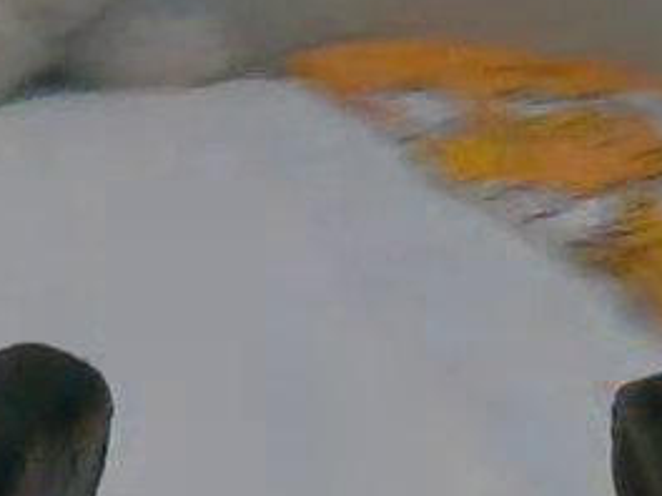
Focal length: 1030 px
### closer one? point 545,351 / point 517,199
The nearer one is point 545,351.

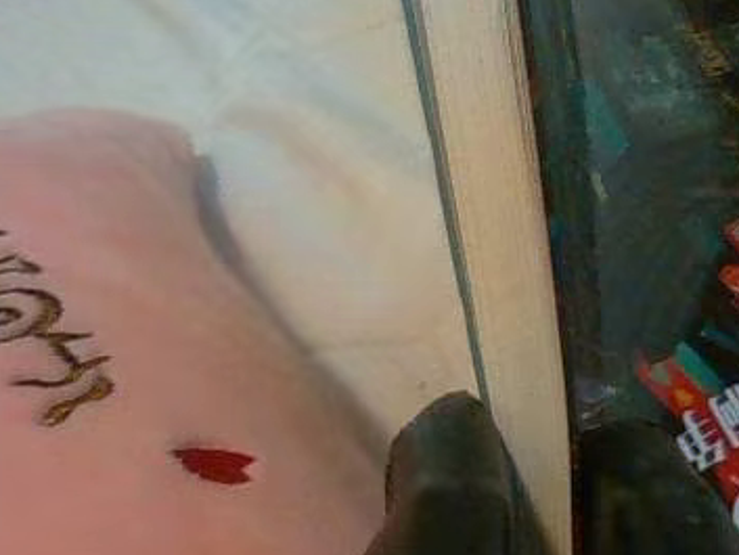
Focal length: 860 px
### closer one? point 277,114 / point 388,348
The nearer one is point 388,348.

